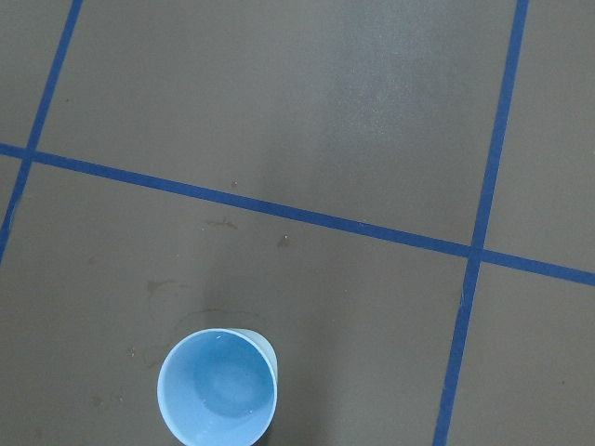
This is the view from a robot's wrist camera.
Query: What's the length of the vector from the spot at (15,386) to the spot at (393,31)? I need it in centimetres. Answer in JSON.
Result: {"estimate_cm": 44.5}
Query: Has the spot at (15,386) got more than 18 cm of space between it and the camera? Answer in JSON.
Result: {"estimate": true}
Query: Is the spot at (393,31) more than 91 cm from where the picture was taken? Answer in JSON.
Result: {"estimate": false}
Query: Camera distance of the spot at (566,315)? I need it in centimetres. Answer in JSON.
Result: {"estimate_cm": 33.5}
